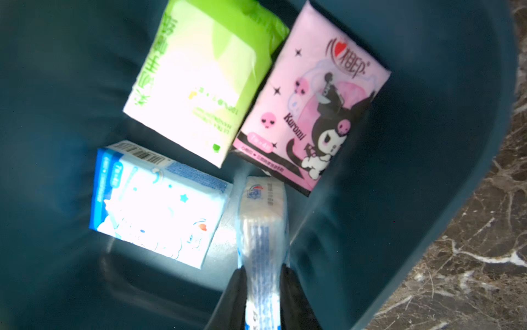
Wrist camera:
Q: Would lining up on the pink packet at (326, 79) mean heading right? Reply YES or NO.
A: YES
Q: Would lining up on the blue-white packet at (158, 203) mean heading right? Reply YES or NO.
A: NO
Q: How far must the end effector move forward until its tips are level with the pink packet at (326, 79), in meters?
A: 0.031m
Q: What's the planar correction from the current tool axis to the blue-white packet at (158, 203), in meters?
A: 0.059m to the left, 0.024m up
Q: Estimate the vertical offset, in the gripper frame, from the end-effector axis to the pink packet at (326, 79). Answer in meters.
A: 0.084m up
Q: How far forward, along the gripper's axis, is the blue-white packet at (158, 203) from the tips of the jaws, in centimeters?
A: 2.3cm
